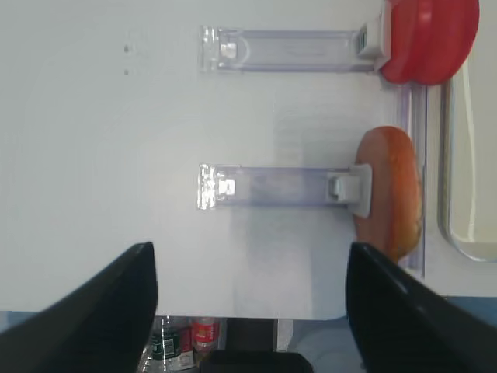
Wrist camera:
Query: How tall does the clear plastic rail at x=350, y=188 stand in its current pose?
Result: 5.3 centimeters
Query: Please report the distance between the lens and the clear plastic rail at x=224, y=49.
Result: 32.0 centimeters
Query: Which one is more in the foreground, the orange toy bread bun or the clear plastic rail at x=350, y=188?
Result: the orange toy bread bun
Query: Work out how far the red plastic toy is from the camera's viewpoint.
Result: 24.7 centimeters
